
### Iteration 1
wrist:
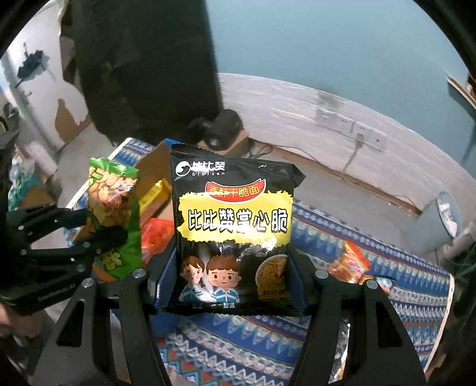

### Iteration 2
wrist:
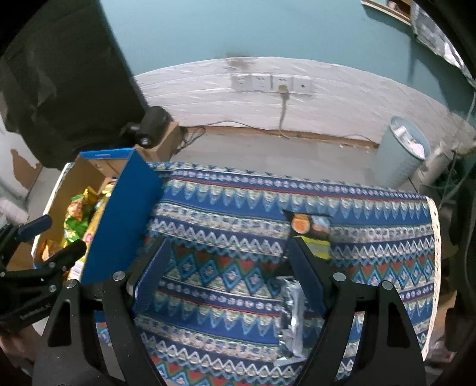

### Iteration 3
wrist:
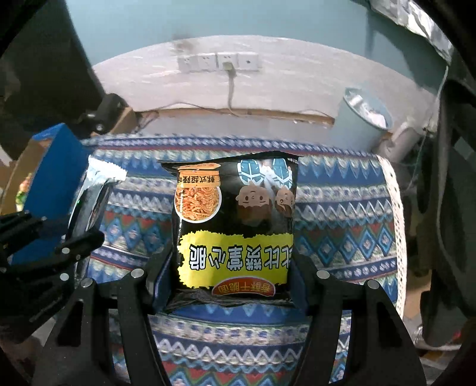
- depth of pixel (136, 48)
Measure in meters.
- 0.548 metres
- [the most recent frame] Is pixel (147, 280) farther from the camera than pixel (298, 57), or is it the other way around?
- Pixel (298, 57)
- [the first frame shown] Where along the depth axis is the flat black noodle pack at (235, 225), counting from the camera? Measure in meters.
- 0.095 metres
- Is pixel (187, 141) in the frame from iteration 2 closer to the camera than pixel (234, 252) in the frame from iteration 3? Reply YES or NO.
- NO
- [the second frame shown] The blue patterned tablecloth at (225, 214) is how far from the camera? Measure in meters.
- 0.317 metres
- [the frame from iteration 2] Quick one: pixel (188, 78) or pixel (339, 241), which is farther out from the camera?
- Pixel (188, 78)
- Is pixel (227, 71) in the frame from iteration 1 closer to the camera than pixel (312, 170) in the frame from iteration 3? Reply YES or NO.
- NO
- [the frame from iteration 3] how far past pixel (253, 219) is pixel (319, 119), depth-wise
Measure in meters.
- 0.723 metres
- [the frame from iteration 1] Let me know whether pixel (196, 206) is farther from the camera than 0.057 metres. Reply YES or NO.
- YES
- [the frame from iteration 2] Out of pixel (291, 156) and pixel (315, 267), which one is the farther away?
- Pixel (291, 156)
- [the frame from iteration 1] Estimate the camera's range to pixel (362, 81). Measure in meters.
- 0.457 metres
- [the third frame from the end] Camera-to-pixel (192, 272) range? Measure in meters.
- 0.093 metres
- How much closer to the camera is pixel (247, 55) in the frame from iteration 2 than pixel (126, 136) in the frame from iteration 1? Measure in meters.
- 0.101 metres
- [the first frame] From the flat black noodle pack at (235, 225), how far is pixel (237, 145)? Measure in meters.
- 0.868 metres
